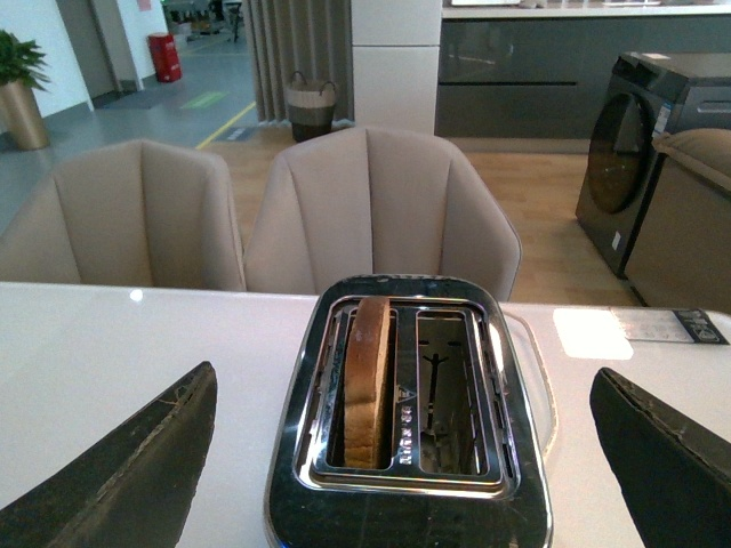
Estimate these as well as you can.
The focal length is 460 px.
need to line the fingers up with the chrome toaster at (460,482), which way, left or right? I'm going with right.
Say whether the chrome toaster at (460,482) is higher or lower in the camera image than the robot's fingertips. The chrome toaster at (460,482) is lower in the camera image.
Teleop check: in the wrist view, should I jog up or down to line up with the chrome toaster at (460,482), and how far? Offset is 0.141 metres down.
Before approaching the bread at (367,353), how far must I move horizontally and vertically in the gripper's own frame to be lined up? You'd move 0.007 metres to the left and 0.107 metres down.
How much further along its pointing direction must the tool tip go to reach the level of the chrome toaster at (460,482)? 0.076 metres in the pointing direction.
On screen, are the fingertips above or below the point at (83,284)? The fingertips appear below the point at (83,284) in the picture.
